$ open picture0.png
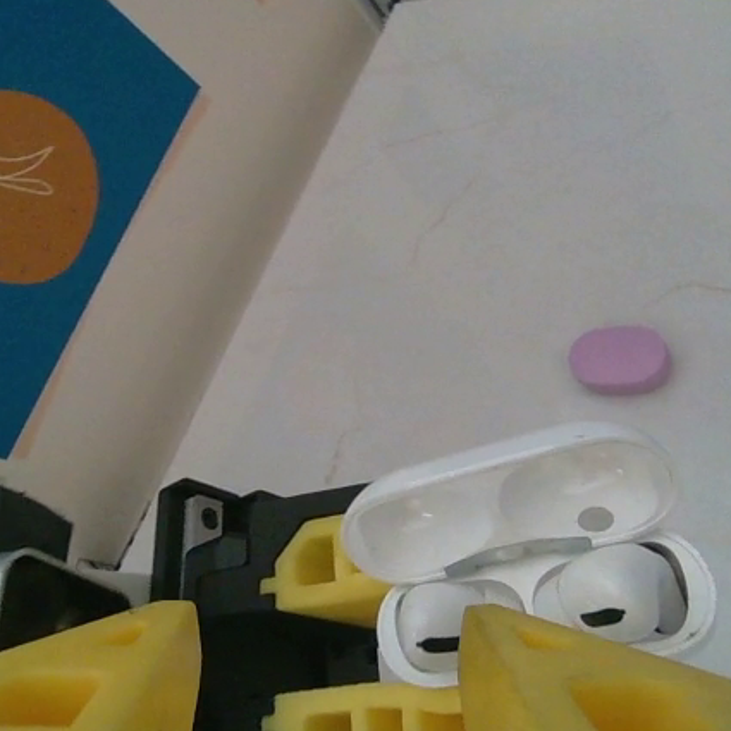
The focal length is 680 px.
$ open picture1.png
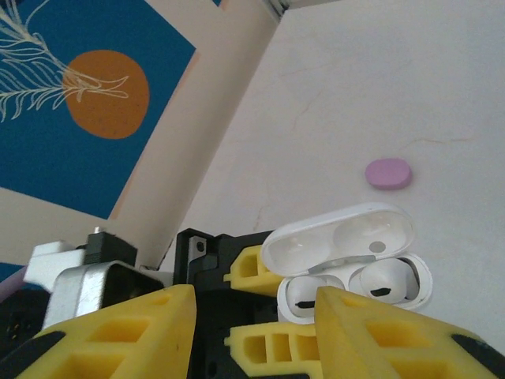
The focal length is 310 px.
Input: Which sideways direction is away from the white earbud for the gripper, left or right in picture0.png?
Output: left
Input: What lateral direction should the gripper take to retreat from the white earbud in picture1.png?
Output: left
